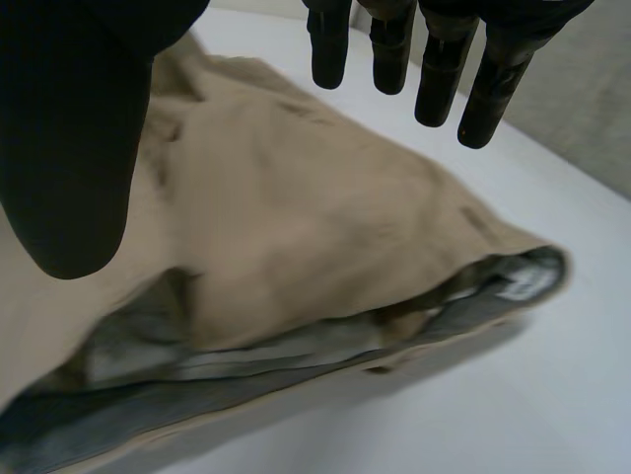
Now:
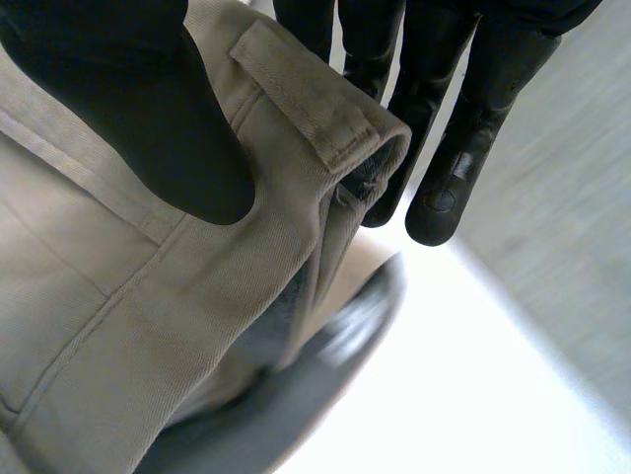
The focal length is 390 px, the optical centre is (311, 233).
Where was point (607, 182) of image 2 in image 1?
out of view
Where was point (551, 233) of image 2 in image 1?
out of view
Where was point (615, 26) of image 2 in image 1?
out of view
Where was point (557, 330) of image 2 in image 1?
out of view
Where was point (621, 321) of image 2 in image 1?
out of view
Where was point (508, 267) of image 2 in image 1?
out of view
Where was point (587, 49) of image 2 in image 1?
out of view
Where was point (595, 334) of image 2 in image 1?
out of view
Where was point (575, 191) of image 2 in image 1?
out of view
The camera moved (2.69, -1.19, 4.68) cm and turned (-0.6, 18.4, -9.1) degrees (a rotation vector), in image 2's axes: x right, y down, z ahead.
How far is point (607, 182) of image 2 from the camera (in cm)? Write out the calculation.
In image 1: out of view, so can't triangulate
Depth ≈ 57.7 cm
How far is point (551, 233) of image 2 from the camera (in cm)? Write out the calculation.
In image 1: out of view, so can't triangulate
Depth ≈ 62.6 cm
